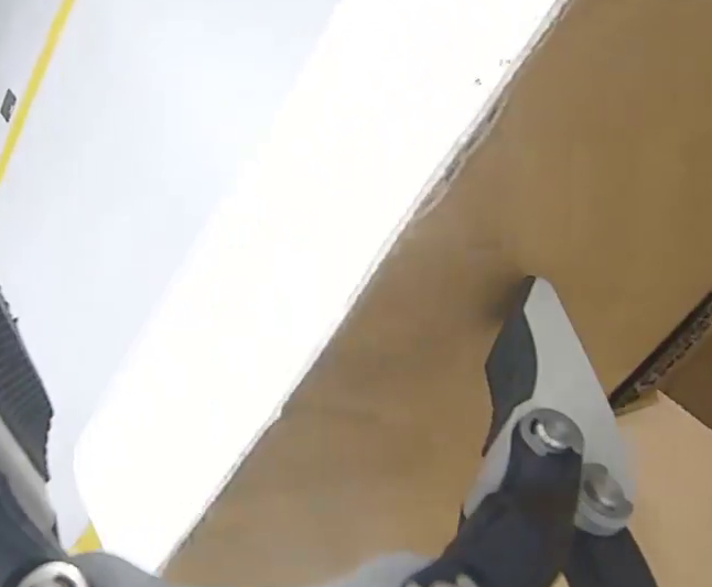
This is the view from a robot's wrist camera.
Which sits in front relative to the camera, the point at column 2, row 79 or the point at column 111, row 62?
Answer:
the point at column 111, row 62
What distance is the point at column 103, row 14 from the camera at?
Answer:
~1.59 meters
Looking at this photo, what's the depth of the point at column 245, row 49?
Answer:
~1.28 meters
